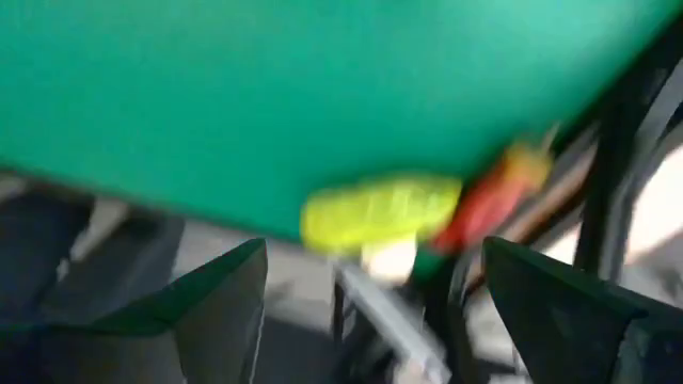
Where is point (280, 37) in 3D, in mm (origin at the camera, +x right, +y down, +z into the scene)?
(-42, -96, 213)

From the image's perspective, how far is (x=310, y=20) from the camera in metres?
0.206

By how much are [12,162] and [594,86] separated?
44.9 cm

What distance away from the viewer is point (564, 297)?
0.072 metres

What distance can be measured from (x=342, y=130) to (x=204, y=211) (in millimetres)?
157

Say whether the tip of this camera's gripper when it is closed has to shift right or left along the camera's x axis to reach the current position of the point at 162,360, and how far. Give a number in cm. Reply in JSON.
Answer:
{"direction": "left", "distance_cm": 4.1}

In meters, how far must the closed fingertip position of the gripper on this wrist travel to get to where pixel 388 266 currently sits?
0.216

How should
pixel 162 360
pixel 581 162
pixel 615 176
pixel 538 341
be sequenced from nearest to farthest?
pixel 162 360
pixel 538 341
pixel 615 176
pixel 581 162

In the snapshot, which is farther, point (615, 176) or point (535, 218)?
point (535, 218)

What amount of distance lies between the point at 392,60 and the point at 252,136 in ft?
0.382

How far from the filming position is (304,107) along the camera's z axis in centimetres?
24.7

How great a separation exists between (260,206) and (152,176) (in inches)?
3.68

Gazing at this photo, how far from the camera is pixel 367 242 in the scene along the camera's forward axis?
30.3 cm

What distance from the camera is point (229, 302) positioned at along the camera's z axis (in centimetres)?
7.9

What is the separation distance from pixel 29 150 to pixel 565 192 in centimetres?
42.6

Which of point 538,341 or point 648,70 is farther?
point 648,70

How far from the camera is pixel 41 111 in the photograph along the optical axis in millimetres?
246

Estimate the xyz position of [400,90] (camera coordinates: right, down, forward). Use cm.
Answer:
(3.7, -7.1, 23.8)

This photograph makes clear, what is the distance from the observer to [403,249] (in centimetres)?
31.4

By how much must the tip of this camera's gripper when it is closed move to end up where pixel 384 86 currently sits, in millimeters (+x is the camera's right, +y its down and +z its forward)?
(15, -91, 128)

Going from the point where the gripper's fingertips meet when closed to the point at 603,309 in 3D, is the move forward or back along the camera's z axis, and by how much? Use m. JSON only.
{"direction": "back", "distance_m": 0.046}

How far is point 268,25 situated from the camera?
20.8cm

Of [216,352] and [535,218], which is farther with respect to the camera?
[535,218]

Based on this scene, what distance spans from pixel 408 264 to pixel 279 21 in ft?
0.746

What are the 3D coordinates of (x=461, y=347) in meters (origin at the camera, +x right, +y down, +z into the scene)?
(0.091, 0.124, 0.277)

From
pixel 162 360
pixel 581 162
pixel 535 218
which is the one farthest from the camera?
pixel 535 218

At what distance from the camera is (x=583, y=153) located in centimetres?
25.1
